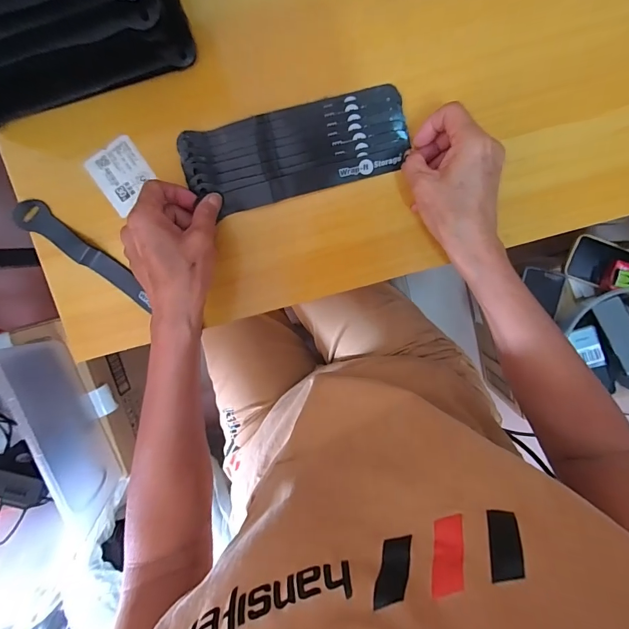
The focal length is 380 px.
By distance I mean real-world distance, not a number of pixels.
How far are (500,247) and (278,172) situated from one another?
0.195m

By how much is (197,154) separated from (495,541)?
13.72 inches

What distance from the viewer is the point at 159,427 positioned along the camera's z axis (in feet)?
0.985

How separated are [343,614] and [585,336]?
0.638 meters

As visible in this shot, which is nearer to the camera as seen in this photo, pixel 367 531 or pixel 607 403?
pixel 367 531

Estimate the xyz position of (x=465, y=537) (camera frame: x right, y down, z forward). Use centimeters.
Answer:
(7.8, 11.4, 20.1)

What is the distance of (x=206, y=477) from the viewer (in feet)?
1.074

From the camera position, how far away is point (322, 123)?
0.319m

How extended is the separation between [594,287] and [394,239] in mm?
533

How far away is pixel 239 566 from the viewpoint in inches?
9.25

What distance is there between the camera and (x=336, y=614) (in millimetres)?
190

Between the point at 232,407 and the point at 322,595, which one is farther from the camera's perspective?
the point at 232,407

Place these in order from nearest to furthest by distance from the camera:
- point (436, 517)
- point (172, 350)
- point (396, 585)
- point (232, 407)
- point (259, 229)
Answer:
point (396, 585) → point (436, 517) → point (172, 350) → point (259, 229) → point (232, 407)

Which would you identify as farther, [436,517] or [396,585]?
[436,517]

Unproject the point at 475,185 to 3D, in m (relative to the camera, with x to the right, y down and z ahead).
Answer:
(0.118, -0.096, 0.266)

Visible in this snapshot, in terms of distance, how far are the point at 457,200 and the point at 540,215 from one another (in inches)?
4.58

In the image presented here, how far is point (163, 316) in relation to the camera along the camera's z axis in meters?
0.290

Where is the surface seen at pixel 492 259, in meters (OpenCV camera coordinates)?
(0.133, -0.042, 0.276)

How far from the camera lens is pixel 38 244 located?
357 mm

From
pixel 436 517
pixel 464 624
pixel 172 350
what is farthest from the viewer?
pixel 172 350

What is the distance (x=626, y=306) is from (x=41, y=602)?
1.102 meters

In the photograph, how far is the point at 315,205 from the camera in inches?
13.33

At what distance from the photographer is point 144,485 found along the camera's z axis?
0.299 metres
